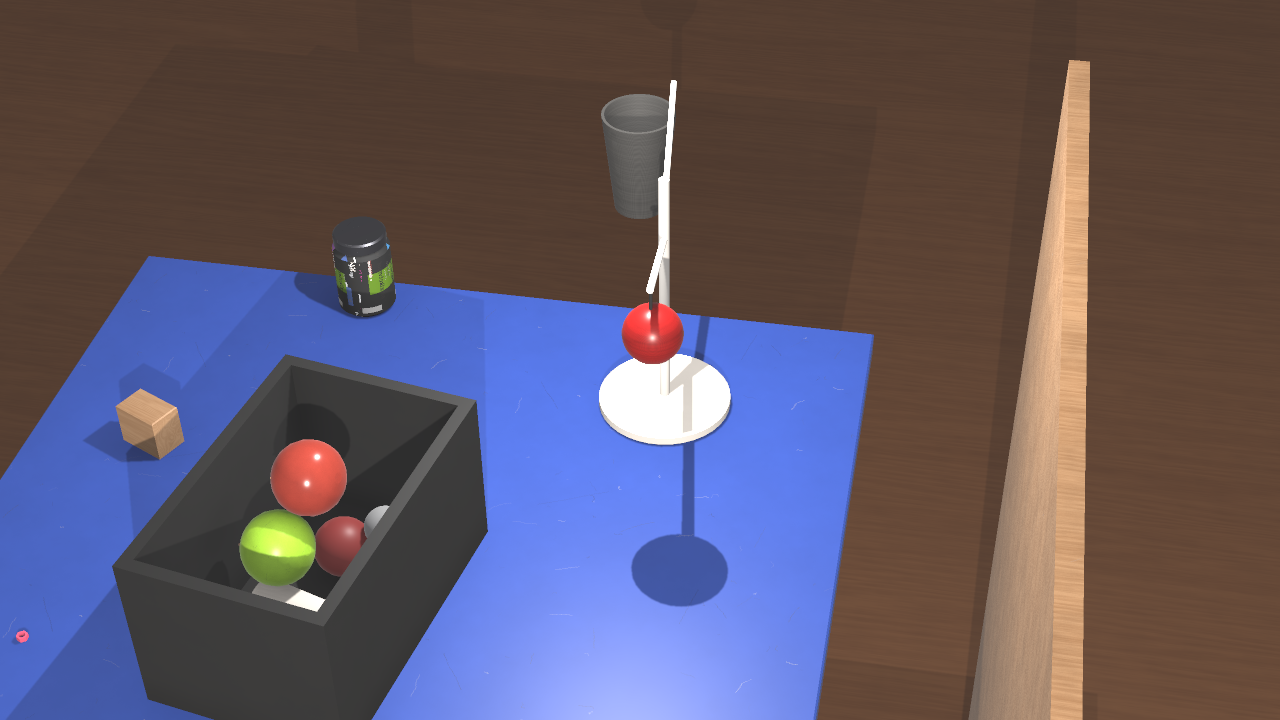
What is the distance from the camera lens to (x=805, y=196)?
3.921 metres

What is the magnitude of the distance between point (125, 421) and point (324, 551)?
310 mm

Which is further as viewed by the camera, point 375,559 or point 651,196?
point 651,196

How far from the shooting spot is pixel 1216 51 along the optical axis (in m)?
4.361

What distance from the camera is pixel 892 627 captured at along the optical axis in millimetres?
2984

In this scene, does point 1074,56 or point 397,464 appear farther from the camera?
point 1074,56

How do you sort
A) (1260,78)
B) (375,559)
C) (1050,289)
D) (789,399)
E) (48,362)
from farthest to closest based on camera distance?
(1260,78) > (48,362) > (789,399) > (1050,289) > (375,559)

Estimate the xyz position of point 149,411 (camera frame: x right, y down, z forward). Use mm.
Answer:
(-501, 53, 1919)

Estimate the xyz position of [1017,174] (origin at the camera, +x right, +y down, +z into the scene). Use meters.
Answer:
(0.799, -0.393, 3.976)

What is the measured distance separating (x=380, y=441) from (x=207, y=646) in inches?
11.34

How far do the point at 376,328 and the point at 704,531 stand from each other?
48.4 cm

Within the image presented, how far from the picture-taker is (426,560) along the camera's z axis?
1.708 meters

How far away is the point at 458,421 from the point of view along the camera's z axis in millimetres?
1717

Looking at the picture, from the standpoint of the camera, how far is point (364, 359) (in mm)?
2057

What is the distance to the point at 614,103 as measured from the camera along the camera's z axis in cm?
194.0

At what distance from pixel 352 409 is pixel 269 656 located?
296 mm

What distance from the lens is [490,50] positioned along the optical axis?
4.402 meters
